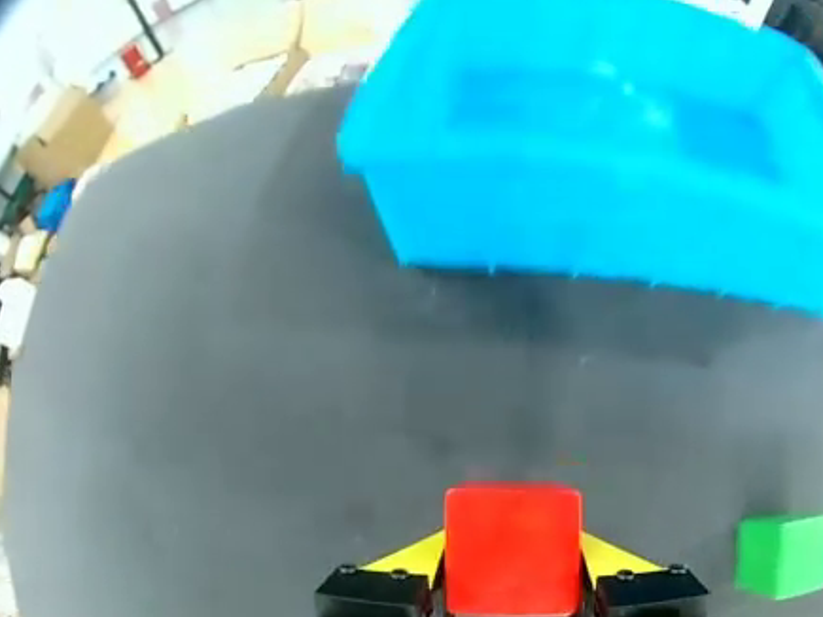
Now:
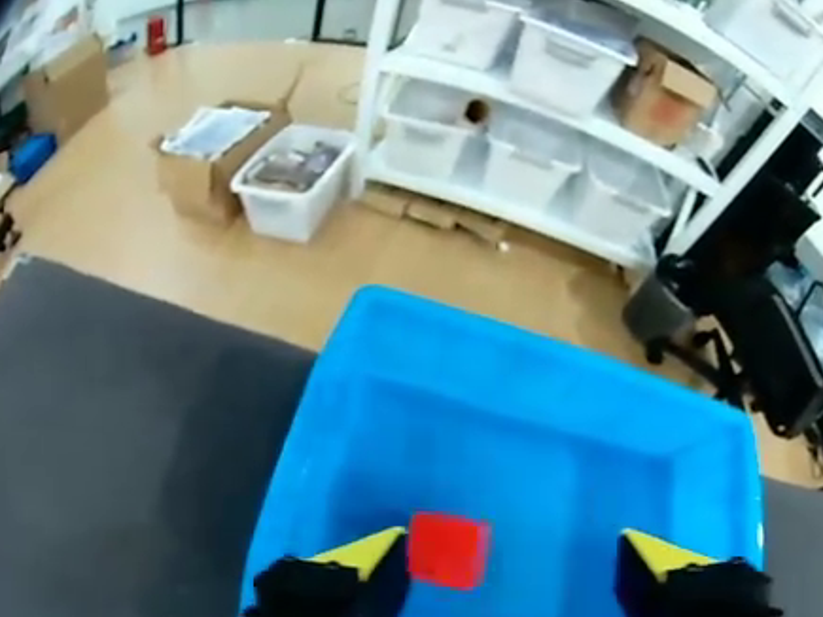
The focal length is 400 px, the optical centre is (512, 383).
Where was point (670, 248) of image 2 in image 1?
hidden
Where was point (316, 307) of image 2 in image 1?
hidden
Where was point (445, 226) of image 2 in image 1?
hidden
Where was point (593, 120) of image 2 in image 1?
out of view
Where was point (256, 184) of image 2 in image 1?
hidden
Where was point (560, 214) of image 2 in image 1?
hidden
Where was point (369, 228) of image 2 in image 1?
hidden
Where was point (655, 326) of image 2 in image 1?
hidden
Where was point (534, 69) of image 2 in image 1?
out of view
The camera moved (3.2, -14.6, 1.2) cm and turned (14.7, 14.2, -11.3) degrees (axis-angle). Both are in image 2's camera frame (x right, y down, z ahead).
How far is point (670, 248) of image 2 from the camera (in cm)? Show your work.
Match in image 1: hidden, so can't triangulate
Depth by eye ≈ 126.7 cm
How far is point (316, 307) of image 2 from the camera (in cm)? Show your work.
Match in image 1: hidden, so can't triangulate
Depth by eye ≈ 101.1 cm
